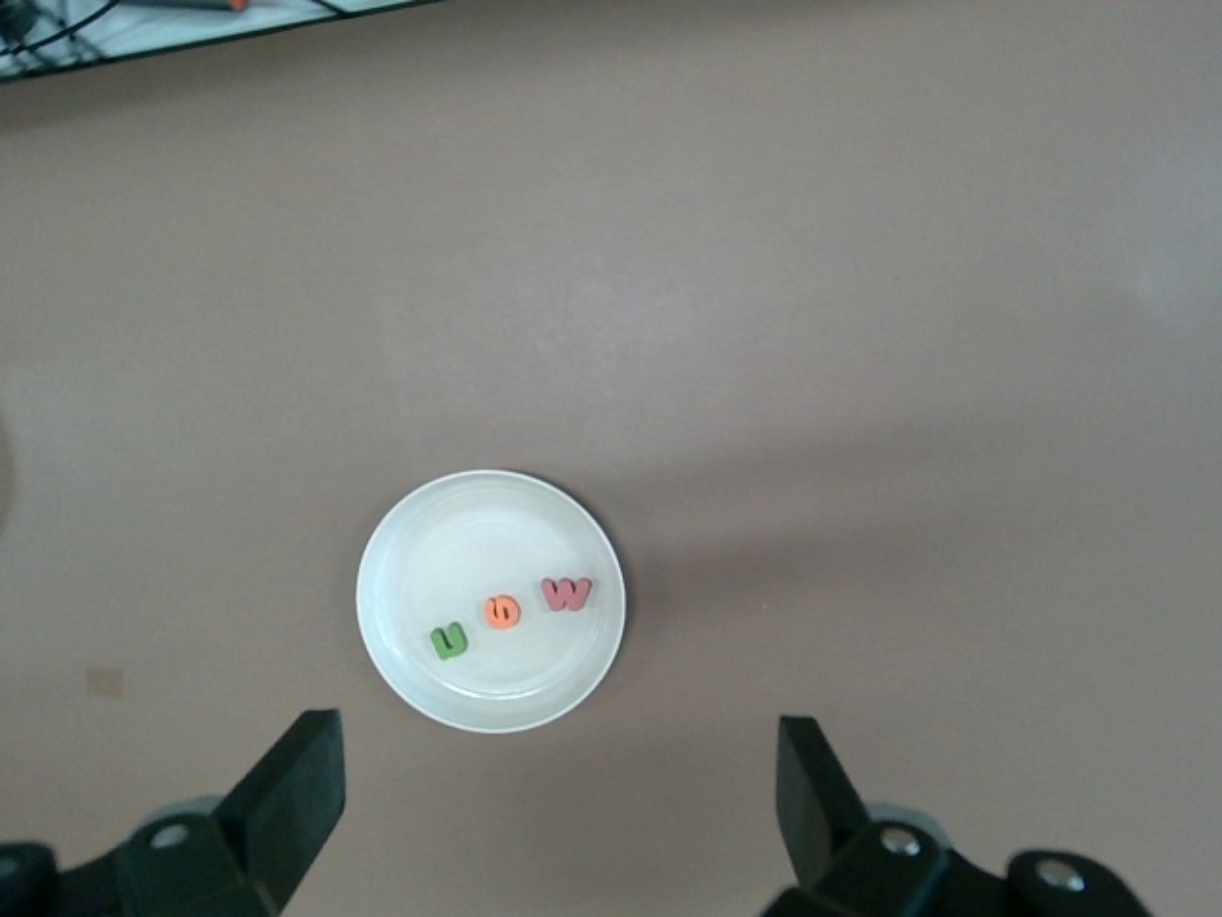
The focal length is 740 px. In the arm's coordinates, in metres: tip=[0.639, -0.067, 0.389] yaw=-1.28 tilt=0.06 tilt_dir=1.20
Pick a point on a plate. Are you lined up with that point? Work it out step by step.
Plate: at (489, 581)
Going straight down, the gripper lands at: (623, 501)
Gap right in the picture ≈ -0.103 m
Gap up in the picture ≈ -0.060 m
Picture right, in the arm's axes = (cos(yaw), sin(yaw)) = (cos(-1.28), sin(-1.28)) = (0.287, -0.958)
Picture up, in the arm's axes = (-sin(yaw), cos(yaw)) = (0.958, 0.287)
Move = gap right * picture right + gap up * picture up = -0.103 * (0.287, -0.958) + (-0.060) * (0.958, 0.287) = (-0.087, 0.081) m
Target = tip + move = (0.639, -0.067) + (-0.087, 0.081) = (0.552, 0.014) m
Distance to move = sqrt((-0.087)^2 + 0.081^2) = 0.119 m
Lined up (within 0.02 m)? 0.119 >= 0.02, so no
